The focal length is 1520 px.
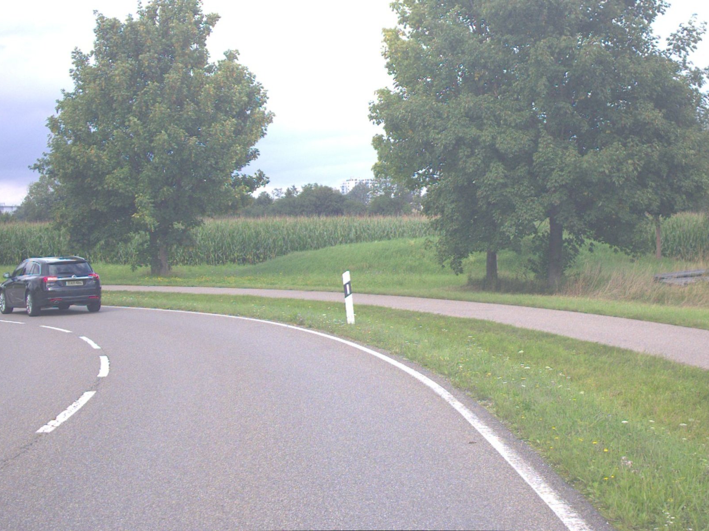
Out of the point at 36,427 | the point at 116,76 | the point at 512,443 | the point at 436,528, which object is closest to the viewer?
the point at 436,528

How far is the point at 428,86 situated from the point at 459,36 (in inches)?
149

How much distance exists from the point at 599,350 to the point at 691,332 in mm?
3364

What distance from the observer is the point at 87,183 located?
2376 inches

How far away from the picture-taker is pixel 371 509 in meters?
8.60

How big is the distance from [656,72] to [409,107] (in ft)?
21.5

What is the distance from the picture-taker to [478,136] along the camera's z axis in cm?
3864

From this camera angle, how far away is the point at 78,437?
12186 mm

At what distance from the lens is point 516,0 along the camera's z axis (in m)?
38.8

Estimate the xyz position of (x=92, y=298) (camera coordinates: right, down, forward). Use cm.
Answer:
(-650, 81, 3783)

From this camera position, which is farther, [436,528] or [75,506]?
[75,506]

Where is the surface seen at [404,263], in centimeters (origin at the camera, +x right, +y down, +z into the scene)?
(191, -7, 5763)

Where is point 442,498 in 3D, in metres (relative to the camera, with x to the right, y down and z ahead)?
(0.52, 1.36, 8.89)

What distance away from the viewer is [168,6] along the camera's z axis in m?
59.2

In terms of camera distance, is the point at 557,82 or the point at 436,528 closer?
the point at 436,528

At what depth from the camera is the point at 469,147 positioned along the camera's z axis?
39323 millimetres

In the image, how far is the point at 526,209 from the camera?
38.8 m

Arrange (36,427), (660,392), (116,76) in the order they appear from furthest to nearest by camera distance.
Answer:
(116,76) → (660,392) → (36,427)

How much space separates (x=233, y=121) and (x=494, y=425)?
4465 centimetres

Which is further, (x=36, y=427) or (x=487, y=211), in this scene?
(x=487, y=211)

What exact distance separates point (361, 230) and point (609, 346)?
52.9 metres

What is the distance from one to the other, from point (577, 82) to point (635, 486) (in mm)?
30978

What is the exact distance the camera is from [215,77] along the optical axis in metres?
56.6
